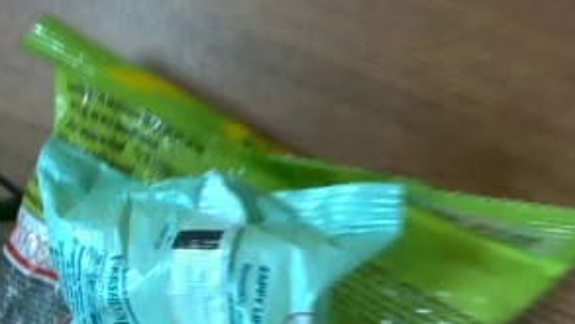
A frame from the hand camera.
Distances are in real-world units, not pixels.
What is the distance between the point at 242,266 and the point at 572,175, measured point to point? Roughly 8.8 cm.
Would you say the point at 242,266 or the point at 156,138 is farther from the camera? The point at 156,138.
What is the direct line distance between the point at 10,309 and the point at 16,165? Roughly 5.5 cm.
The point at 16,165 and the point at 10,309: which of them is farther from the lens? The point at 16,165.
Nearer to camera: the point at 387,305, or the point at 383,6? The point at 387,305.
So how far away from us is the point at 572,175 in this picture? Roughly 16.3 cm.
I'm wondering how far the point at 383,6 is from the point at 156,138. Roughly 6.9 cm.
